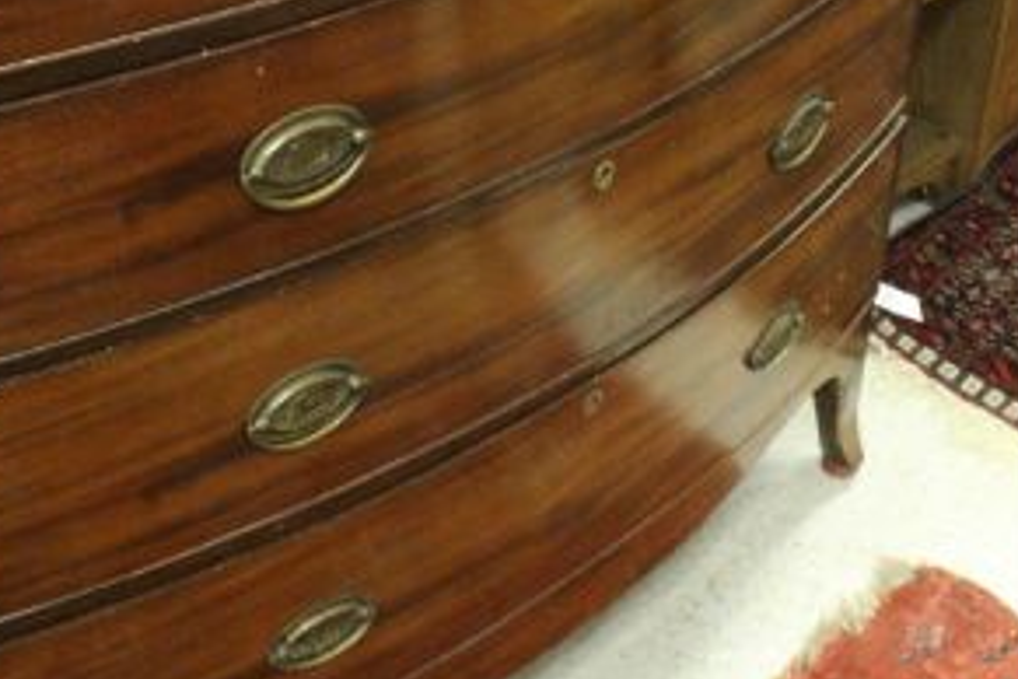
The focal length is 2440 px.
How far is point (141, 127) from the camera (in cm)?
166.3
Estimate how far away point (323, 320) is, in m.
1.823
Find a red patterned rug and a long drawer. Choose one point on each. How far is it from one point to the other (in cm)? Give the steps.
Red patterned rug: at (970, 292), depth ≈ 291.4 cm
Long drawer: at (376, 96), depth ≈ 176.2 cm
Difference across the image ≈ 80.0 cm
Depth difference = 291.4 − 176.2 = 115.2 cm
Total distance = √(difference across the image² + depth difference²) = √(80.0² + 115.2²) = 140.3 cm
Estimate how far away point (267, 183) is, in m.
1.735
